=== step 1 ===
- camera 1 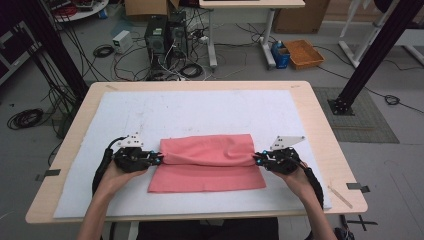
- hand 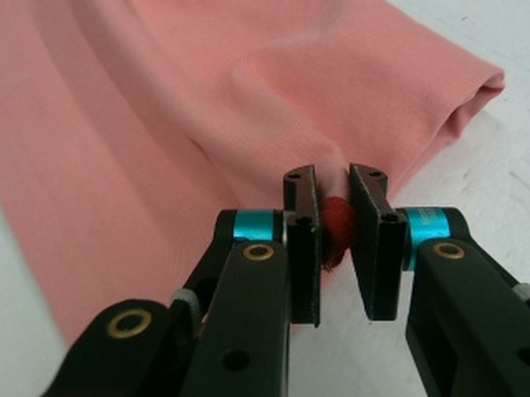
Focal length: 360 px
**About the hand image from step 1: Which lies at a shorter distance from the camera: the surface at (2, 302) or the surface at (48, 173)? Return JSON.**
{"result": "surface at (2, 302)"}

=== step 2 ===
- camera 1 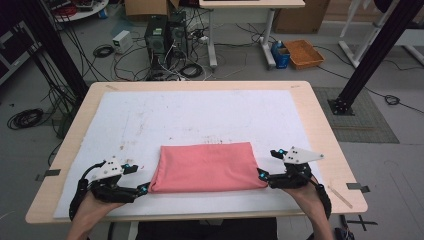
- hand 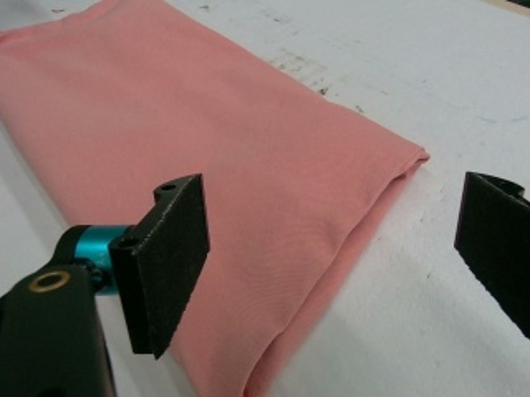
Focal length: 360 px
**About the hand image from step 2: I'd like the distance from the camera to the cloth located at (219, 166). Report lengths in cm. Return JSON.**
{"result_cm": 21.1}

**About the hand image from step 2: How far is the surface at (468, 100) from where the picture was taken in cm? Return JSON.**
{"result_cm": 25.6}

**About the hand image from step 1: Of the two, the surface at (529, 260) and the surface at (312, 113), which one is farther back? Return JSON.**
{"result": "surface at (312, 113)"}

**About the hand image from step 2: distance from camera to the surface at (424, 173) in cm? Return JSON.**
{"result_cm": 20.8}

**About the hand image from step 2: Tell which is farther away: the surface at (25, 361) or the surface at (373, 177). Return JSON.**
{"result": "surface at (373, 177)"}

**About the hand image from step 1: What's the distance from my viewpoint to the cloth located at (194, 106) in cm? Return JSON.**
{"result_cm": 16.8}

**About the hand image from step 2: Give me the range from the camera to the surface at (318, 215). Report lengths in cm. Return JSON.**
{"result_cm": 17.7}

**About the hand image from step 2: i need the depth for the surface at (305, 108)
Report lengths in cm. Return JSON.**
{"result_cm": 24.2}

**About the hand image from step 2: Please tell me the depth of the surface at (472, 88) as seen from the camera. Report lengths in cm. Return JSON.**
{"result_cm": 26.5}

